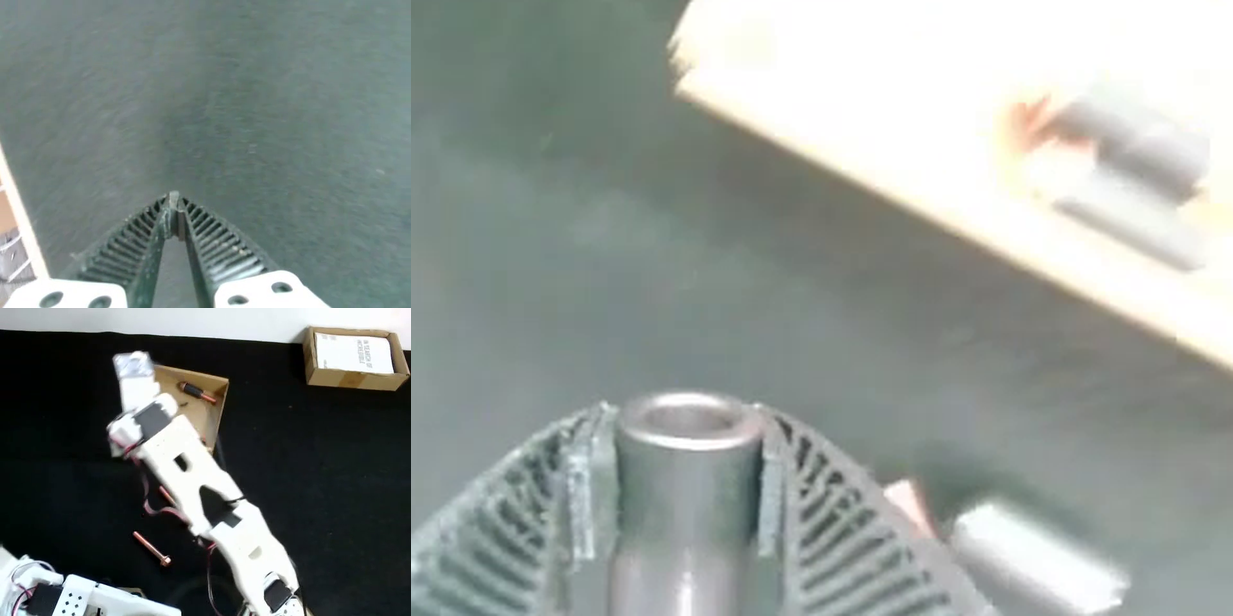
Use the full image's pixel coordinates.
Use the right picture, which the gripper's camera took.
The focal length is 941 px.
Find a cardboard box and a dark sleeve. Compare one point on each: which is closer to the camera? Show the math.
Cardboard box: at (917, 53), depth ≈ 21.9 cm
Dark sleeve: at (671, 558), depth ≈ 12.0 cm
Comparison: 12.0 < 21.9
Closer: dark sleeve
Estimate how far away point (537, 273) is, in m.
0.24
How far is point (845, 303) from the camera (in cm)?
22.9
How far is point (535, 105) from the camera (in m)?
0.24
